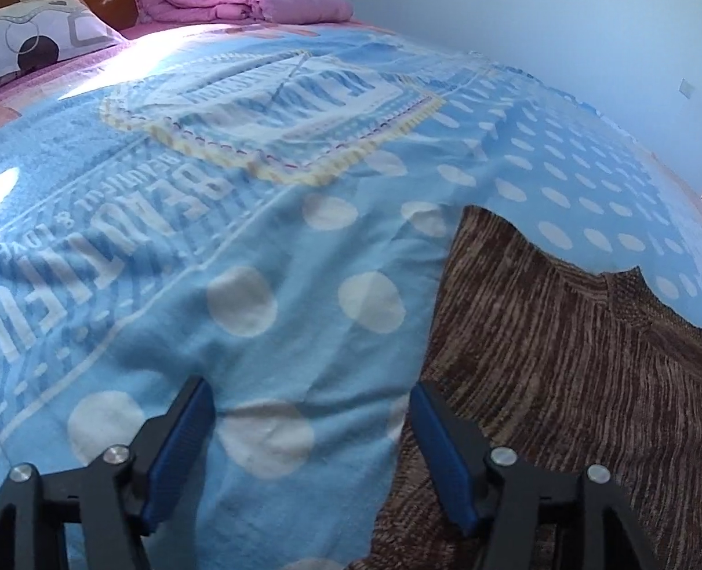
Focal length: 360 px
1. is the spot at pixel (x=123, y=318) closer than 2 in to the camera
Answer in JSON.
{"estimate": false}
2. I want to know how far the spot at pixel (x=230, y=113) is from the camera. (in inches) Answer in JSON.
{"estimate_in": 10.0}
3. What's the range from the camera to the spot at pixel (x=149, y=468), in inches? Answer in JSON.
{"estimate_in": 2.3}
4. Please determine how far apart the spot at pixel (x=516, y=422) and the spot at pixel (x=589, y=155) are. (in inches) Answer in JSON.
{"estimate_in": 19.1}
